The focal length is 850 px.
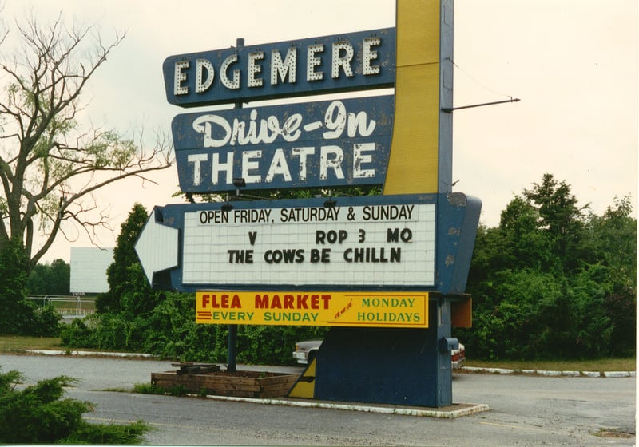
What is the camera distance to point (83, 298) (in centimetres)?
7125

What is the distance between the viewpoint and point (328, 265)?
15.6 m

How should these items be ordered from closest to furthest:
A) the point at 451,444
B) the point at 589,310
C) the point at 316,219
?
1. the point at 451,444
2. the point at 316,219
3. the point at 589,310

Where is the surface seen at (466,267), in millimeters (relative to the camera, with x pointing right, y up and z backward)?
(2658, -785, -15273)

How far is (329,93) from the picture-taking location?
1661cm

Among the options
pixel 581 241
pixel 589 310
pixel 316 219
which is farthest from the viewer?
pixel 581 241

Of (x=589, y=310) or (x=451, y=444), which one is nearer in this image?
(x=451, y=444)

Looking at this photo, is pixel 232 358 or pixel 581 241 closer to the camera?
pixel 232 358

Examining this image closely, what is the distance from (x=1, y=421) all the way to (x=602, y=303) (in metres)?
21.9

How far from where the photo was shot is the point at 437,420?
14.1 metres

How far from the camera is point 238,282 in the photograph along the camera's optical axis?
16516 mm

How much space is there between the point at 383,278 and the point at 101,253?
58.3 metres

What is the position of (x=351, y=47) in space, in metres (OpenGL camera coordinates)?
(0.60, 3.34, -16.06)

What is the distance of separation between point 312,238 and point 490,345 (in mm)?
12922

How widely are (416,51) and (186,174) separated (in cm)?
542

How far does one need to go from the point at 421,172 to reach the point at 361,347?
346 centimetres

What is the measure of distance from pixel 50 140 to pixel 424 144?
26784mm

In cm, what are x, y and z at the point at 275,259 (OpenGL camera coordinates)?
(-83, -68, -1612)

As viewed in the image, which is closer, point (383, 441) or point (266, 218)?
point (383, 441)

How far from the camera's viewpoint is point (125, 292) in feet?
98.9

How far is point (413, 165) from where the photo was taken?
15.3 metres

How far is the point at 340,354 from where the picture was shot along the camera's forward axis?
1597 cm

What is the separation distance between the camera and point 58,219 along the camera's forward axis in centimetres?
3834
